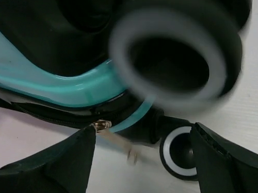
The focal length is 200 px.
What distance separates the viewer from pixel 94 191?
0.829ft

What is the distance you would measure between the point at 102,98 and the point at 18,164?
0.07 m

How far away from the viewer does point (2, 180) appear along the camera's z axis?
0.05m

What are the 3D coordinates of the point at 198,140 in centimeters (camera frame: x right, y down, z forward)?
(4.4, 2.8, 12.4)

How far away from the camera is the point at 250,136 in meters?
0.21

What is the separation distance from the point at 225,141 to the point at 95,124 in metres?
0.10

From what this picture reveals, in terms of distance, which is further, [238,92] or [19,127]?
[19,127]

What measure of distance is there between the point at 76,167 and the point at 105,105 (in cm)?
5.6

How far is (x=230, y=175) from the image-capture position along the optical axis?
0.08m

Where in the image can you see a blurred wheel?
[175,56]

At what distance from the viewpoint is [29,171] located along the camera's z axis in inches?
2.72

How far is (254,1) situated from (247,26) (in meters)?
0.05

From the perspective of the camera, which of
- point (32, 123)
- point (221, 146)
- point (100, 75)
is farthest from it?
point (32, 123)

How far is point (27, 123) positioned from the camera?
0.35 metres

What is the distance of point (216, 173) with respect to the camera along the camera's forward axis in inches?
3.64

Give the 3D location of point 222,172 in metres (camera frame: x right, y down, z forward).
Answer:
(0.041, 0.033, 0.085)

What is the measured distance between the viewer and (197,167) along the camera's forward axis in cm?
12.7

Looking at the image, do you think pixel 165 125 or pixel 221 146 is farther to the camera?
pixel 165 125
